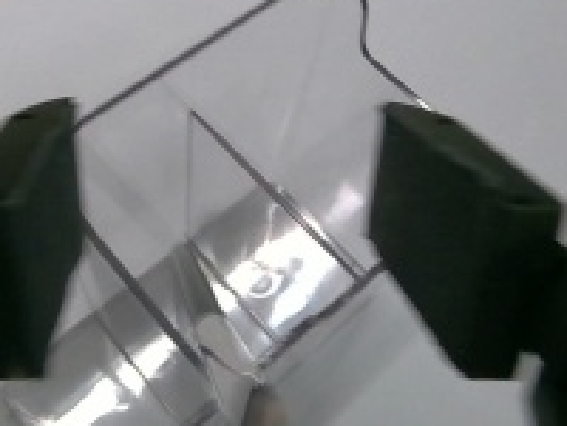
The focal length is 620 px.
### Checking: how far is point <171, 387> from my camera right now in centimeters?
19.9 cm

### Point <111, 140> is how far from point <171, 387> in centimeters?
9.7 cm

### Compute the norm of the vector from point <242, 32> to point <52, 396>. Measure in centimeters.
13.1 cm

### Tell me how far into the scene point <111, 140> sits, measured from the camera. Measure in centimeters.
13.5 cm

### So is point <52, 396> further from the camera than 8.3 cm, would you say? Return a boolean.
True

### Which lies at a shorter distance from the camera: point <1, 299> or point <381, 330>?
Point <1, 299>

